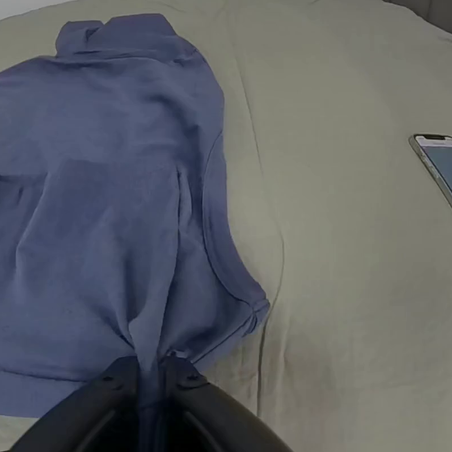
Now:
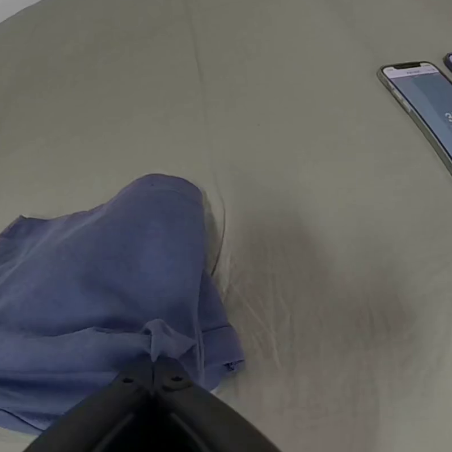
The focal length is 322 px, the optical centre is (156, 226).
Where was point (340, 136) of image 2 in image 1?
[380, 190]
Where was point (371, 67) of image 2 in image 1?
[403, 133]
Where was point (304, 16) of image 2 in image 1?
[343, 74]
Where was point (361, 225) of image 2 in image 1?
[400, 272]
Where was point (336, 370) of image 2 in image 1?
[381, 401]
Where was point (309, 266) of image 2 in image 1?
[358, 305]
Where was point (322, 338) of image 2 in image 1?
[370, 372]
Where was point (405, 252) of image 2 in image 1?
[434, 300]
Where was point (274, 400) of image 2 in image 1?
[328, 430]
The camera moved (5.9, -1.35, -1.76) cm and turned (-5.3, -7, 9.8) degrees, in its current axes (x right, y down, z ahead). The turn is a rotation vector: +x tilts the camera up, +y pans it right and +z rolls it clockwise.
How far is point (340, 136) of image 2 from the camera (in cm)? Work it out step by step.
Same point in image 1: (380, 190)
Lens distortion: too large to triangulate
Depth by eye ≈ 20.7 cm
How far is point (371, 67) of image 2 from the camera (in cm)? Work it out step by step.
Same point in image 1: (403, 133)
Lens distortion: too large to triangulate
Depth by eye ≈ 23.0 cm
